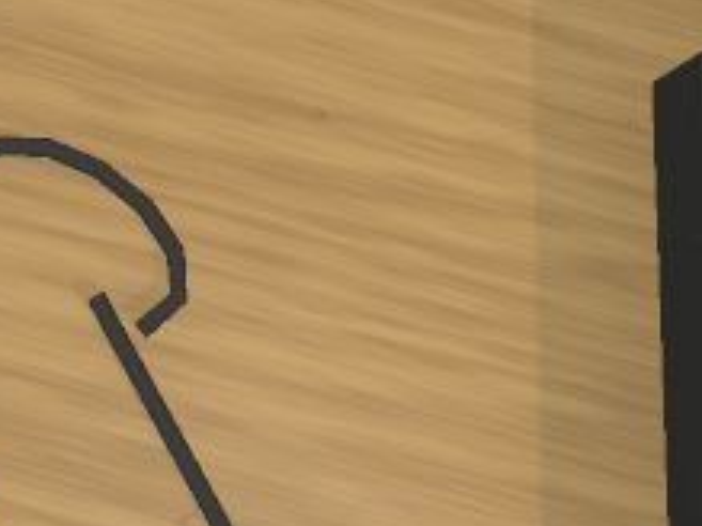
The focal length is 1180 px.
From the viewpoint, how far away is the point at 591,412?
23.7 centimetres

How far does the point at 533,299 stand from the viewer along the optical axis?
0.780 ft

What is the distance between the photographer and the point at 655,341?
0.24m

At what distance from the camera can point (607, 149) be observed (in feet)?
0.80

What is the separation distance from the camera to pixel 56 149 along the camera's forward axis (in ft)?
0.73
